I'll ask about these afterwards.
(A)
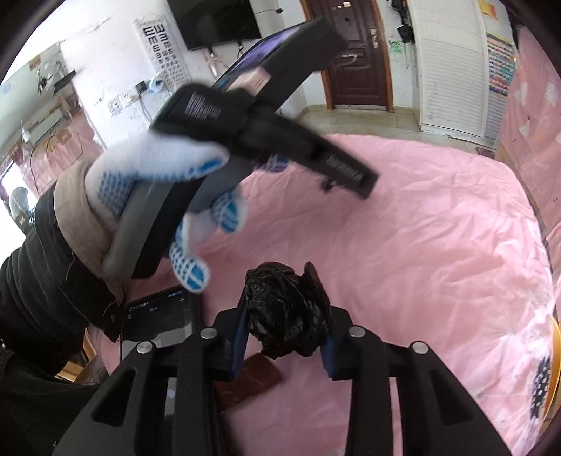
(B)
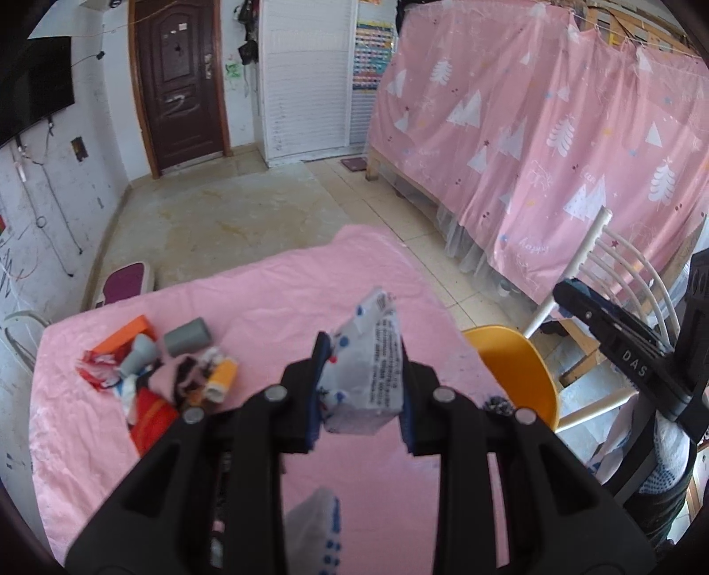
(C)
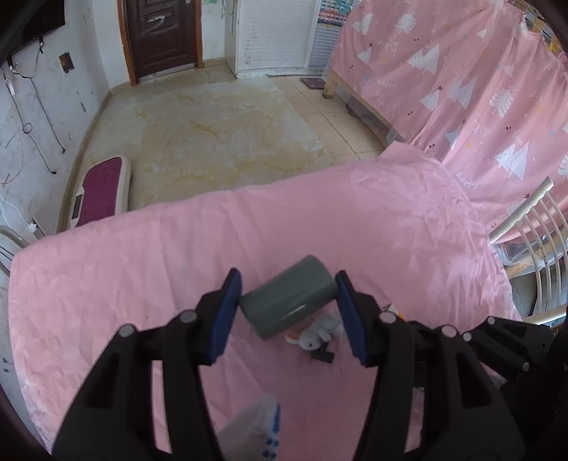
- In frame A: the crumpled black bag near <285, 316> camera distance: 93 mm
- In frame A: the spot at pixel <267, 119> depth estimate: 89 mm
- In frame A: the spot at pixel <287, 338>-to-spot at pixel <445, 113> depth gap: 1317 mm
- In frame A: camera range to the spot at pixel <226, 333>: 79 mm
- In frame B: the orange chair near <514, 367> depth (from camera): 428 mm
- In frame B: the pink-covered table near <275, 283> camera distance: 302 mm
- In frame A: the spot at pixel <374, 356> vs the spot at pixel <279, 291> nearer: the spot at pixel <374, 356>
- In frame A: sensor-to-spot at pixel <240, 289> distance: 158 mm
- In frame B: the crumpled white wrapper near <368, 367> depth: 93 mm
